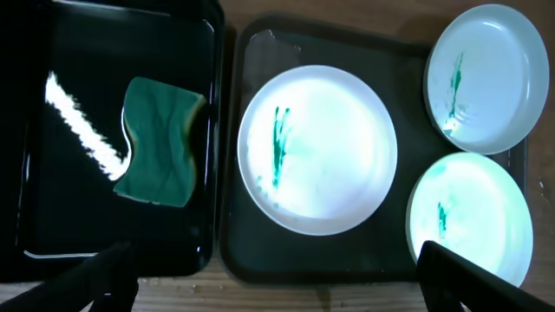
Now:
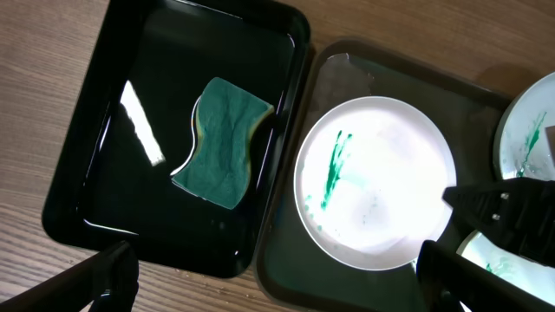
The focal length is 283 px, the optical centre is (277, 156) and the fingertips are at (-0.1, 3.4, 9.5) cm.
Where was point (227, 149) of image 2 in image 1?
[164, 148]
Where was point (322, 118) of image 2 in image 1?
[254, 98]
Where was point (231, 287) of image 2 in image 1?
[203, 283]
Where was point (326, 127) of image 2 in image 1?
[262, 107]
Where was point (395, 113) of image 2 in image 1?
[326, 80]
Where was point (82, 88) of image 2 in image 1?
out of view
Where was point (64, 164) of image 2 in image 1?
out of view
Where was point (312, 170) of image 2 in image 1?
[257, 151]
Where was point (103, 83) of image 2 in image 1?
[16, 103]
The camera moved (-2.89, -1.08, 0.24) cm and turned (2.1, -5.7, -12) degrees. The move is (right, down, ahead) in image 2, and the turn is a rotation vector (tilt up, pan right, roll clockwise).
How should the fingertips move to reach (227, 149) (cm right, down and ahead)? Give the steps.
Same point in image 1: (164, 148)
Lens distortion: small
Without the rotation = (164, 148) rotated by (-2.1, 5.7, 12) degrees = (198, 139)
Shift in x = 198 - 227 = -29 px
Pixels from centre = 198 - 277 = -79 px
Depth = (focal length * move right - pixels from centre * move ahead) / shift = (283 * (-2.89) - (-79) * 0.24) / (-29) = (-817.87 - (-18.96)) / (-29) = -798.91 / (-29) = 27.5 cm
Right of the camera = (x - centre x) * depth / focal length = (227 - 277) * 27.5 / 283 = -4.9 cm
Down from the camera = (y - centre y) * depth / focal length = (149 - 156) * 27.5 / 283 = -0.7 cm
Offset = (right, down, depth) - fingertips = (-4.9, -0.7, 27.5) - (-0.1, 3.4, 9.5) = (-4.8, -4.1, 18.0) cm
Would closing now pinch that exact spot? no
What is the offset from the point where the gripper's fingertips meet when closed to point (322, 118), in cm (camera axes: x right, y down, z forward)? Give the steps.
Same point in image 1: (254, 98)
Lens distortion: small
Without the rotation = (254, 98) rotated by (-2.1, 5.7, 12) degrees = (293, 108)
Shift in x = 293 - 322 = -29 px
Pixels from centre = 293 - 277 = 16 px
Depth = (focal length * move right - pixels from centre * move ahead) / shift = (283 * (-2.89) - 16 * 0.24) / (-29) = (-817.87 - 3.84) / (-29) = -821.71 / (-29) = 28.3 cm
Right of the camera = (x - centre x) * depth / focal length = (322 - 277) * 28.3 / 283 = 4.5 cm
Down from the camera = (y - centre y) * depth / focal length = (118 - 156) * 28.3 / 283 = -3.8 cm
Offset = (right, down, depth) - fingertips = (4.5, -3.8, 28.3) - (-0.1, 3.4, 9.5) = (4.6, -7.2, 18.8) cm
Would closing now pinch that exact spot? no
